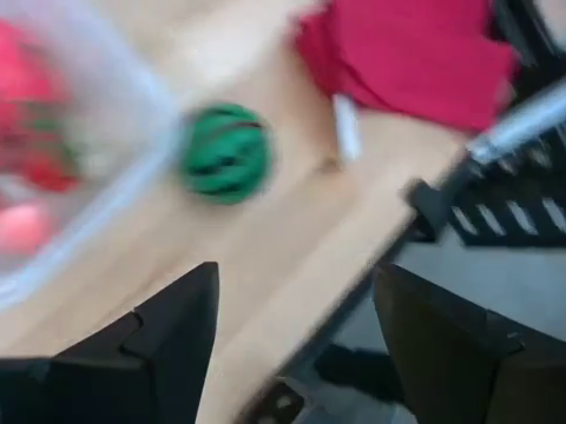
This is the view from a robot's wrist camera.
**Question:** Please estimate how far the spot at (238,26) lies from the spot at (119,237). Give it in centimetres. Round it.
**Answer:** 18

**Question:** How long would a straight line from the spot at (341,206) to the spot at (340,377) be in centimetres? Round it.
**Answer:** 14

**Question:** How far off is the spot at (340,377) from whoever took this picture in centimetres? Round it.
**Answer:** 30

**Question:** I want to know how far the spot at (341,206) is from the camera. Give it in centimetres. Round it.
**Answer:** 32

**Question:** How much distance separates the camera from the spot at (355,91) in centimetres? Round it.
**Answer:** 30

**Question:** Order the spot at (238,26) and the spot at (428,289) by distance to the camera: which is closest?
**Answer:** spot at (428,289)

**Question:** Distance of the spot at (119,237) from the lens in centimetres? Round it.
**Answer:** 24

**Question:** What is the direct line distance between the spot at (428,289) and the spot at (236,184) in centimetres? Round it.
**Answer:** 15

